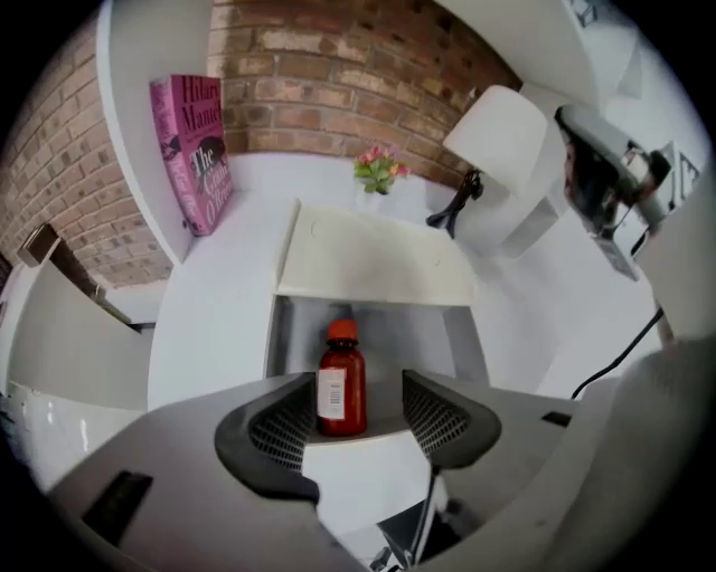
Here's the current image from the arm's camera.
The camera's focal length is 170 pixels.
Could you check if the small red-brown bottle at (341, 379) is closer to the camera than 7.1 cm? Answer: no
In the actual world, the open grey box at (286, 335) is how far from the small red-brown bottle at (341, 379)? Reply in plain English. Answer: ~8.9 cm
what depth is pixel (449, 261) at
Reply in plain English. Answer: 22.5 cm or so.
Measure how far pixel (309, 311) and pixel (361, 415) are from each other. Reply in plain English. Answer: Best guess: 12.9 cm.
what is distance of the open grey box at (286, 335) to the camera
Reply in plain English. Answer: The open grey box at (286, 335) sits about 18.1 cm away.
Camera-to-pixel (303, 232) range? Reply in plain English. Answer: Around 18.3 cm.
Camera distance of pixel (309, 311)? Reply in plain English. Answer: 20.3 cm from the camera.
Which one's nearer, pixel (361, 415) or pixel (378, 383)? Reply in plain English. Answer: The closer one is pixel (361, 415).
